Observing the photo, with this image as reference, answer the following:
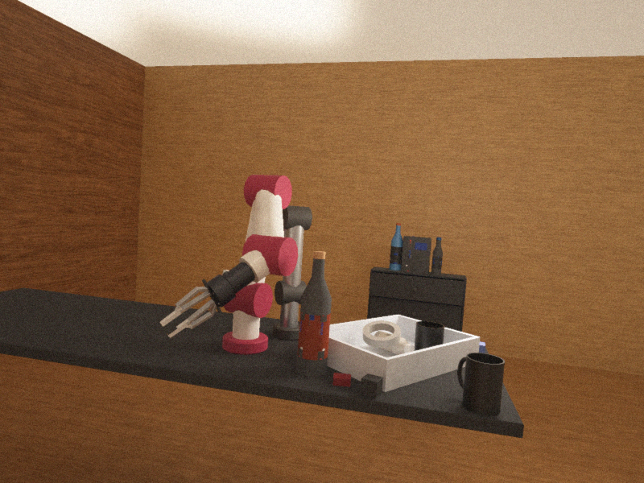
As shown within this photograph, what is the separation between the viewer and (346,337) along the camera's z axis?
1.339 m

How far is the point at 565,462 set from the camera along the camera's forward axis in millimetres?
2158

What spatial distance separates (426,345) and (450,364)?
9.4 centimetres

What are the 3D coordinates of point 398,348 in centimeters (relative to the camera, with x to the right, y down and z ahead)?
(21.8, 30.3, 127.5)

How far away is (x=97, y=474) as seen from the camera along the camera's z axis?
1816 millimetres

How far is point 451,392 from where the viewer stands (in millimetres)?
1048

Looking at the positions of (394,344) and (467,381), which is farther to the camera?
(394,344)

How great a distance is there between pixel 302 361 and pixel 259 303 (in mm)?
218

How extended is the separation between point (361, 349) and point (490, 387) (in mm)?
298

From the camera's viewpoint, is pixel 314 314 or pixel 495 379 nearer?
pixel 495 379

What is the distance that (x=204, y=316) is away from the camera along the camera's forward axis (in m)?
1.048

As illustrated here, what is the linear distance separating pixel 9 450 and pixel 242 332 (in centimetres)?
149.1

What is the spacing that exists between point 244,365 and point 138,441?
1.312m

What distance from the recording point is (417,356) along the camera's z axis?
42.97 inches

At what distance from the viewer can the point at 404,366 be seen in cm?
106.2

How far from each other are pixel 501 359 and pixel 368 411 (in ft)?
1.011

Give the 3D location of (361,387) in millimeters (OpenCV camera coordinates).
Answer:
(88, 323, 994)

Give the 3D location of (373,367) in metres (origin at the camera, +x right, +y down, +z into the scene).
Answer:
(0.120, 0.295, 1.050)

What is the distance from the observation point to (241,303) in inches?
47.99

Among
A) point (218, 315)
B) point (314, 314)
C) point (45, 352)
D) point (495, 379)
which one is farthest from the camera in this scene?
point (218, 315)

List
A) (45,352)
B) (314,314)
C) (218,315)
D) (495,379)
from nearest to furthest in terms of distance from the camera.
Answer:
(495,379) → (314,314) → (45,352) → (218,315)

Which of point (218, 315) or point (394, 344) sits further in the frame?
point (218, 315)

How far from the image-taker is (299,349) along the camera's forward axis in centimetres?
110.9
